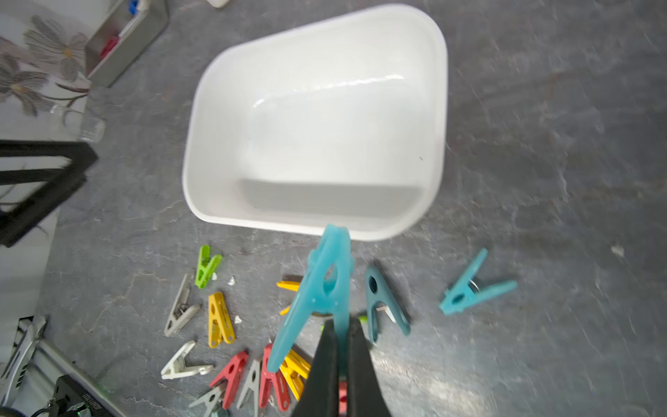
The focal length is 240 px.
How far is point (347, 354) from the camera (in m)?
0.079
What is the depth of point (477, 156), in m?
0.196
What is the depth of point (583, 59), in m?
0.176
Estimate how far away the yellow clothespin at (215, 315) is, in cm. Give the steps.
True span: about 5.1 cm
Endpoints: (210, 295), (222, 340)
Span in pixels = sqrt((222 - 210)^2 + (340 - 295)^2) = 47 px
Depth = focal length * true span / span in pixels = 240 * 5.1 / 47 = 26.0 cm
